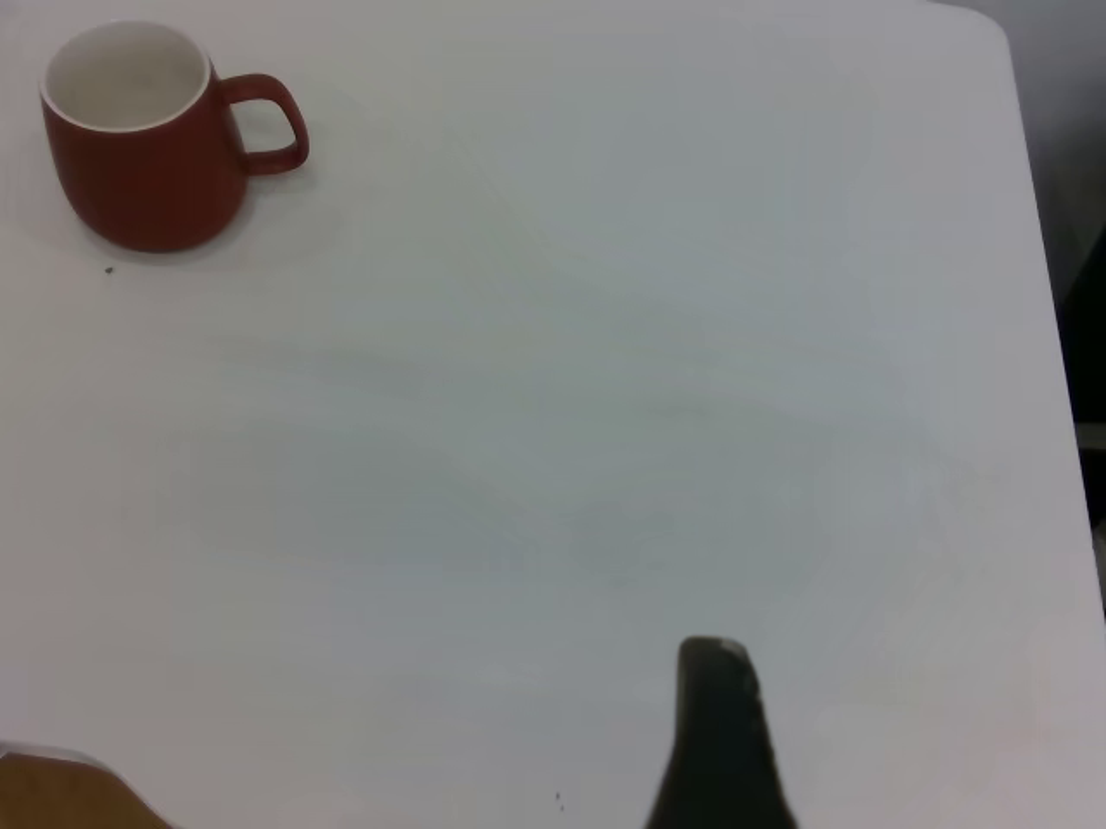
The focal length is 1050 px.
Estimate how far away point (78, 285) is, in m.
0.555
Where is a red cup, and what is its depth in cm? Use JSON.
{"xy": [149, 147], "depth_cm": 50.0}
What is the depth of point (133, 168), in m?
0.506
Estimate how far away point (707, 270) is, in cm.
59.1
